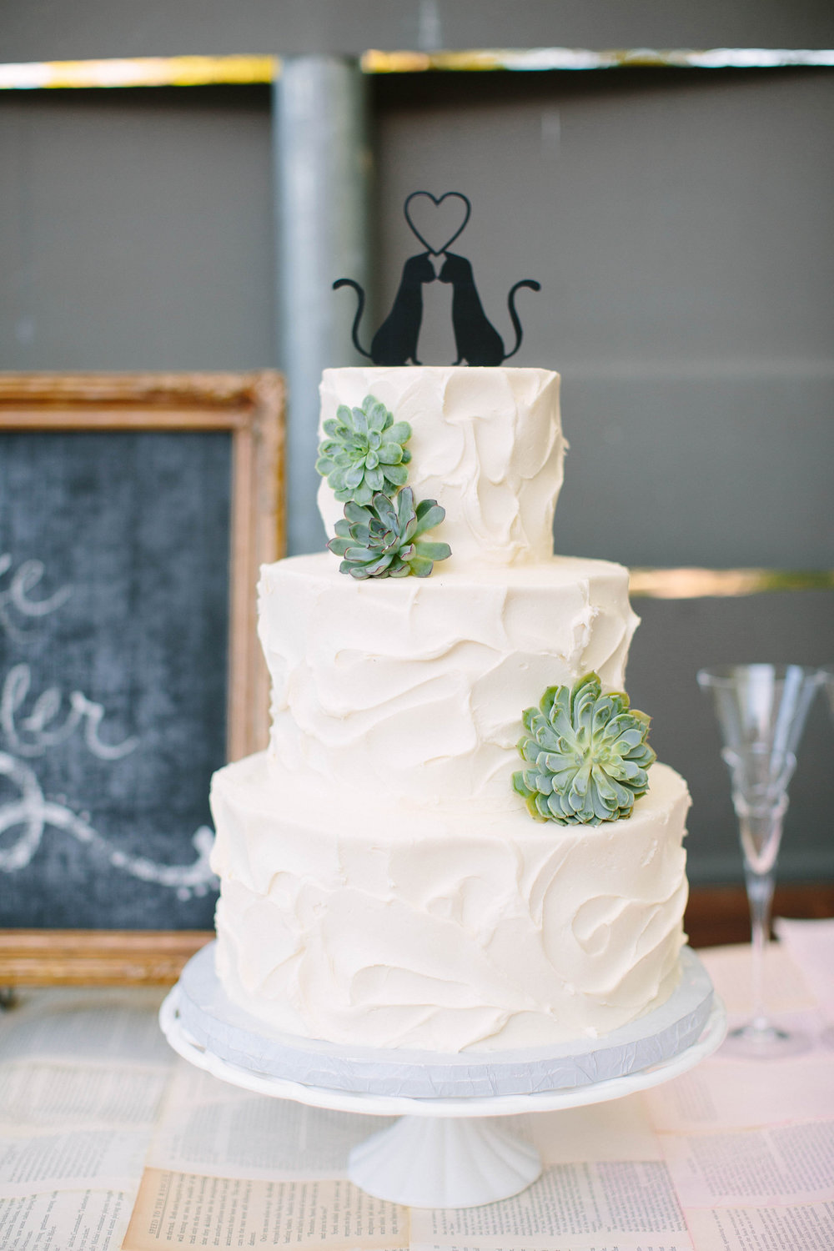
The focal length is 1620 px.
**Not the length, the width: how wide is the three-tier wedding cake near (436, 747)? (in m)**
Probably around 0.231 m.

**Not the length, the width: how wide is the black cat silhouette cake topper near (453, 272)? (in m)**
Probably around 0.121 m.

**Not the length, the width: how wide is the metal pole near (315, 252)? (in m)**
Probably around 0.069 m.

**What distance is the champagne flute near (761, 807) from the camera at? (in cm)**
Around 111.6 cm.

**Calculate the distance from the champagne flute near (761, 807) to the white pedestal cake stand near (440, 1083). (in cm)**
Just about 37.3 cm.

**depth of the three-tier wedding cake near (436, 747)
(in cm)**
Its depth is about 87.7 cm.

